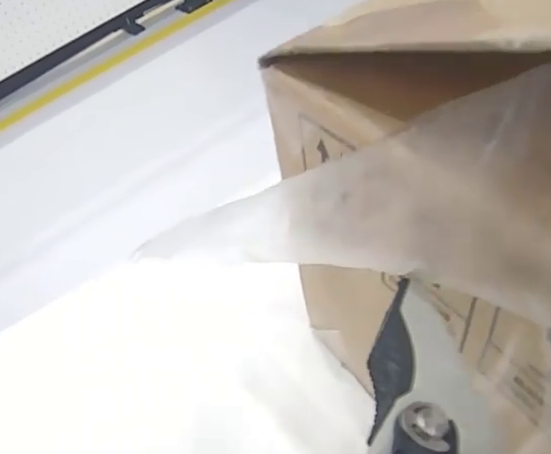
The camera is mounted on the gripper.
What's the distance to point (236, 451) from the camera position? Approx. 0.24 meters.
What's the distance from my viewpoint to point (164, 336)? Approx. 0.29 meters.
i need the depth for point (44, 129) Approx. 1.84 meters.
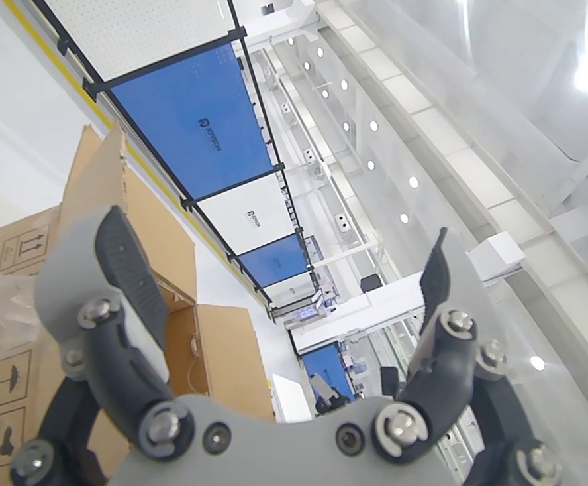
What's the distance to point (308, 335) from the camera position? Approx. 8.01 meters.
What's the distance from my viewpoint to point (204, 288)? Approx. 3.26 meters.
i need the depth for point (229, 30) Approx. 2.12 meters.
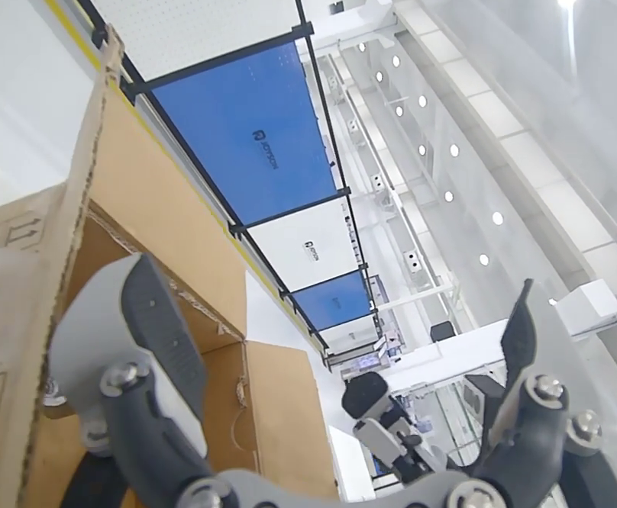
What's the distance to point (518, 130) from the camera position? Approx. 7.94 meters.
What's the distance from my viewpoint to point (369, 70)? Approx. 10.86 meters.
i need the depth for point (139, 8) Approx. 2.03 meters.
